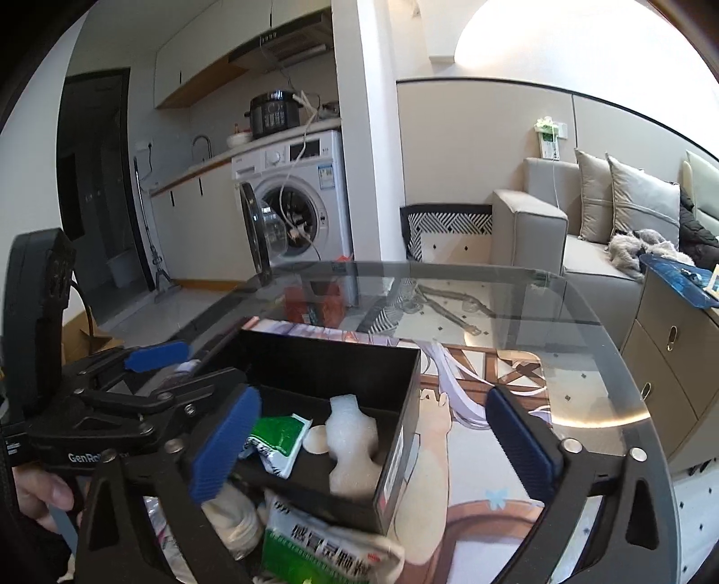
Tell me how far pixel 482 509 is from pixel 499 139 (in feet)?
5.305

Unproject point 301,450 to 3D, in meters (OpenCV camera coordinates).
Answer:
(-0.059, 0.114, 0.200)

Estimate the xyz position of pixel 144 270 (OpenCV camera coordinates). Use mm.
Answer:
(-1918, -344, 1710)

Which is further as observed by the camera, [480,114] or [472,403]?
[480,114]

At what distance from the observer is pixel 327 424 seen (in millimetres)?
199

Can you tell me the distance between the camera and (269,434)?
20.1 cm

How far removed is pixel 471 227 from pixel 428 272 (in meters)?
1.114

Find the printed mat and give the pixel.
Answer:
[494,373]

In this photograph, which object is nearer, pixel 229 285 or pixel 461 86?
pixel 461 86

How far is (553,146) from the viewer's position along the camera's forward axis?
1034mm

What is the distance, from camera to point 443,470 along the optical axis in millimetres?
177

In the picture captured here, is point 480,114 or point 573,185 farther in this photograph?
point 480,114

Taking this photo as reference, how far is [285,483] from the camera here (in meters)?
0.115

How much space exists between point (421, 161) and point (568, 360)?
146.1cm

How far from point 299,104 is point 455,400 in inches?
61.98

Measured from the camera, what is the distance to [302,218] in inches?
46.54

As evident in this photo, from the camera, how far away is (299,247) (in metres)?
1.260

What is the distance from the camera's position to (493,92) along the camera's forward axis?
1.045m
